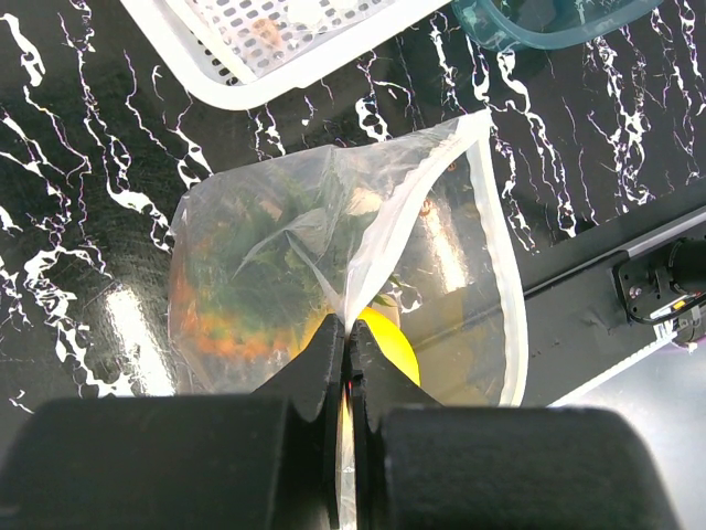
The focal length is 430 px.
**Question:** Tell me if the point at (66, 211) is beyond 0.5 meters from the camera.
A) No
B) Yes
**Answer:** A

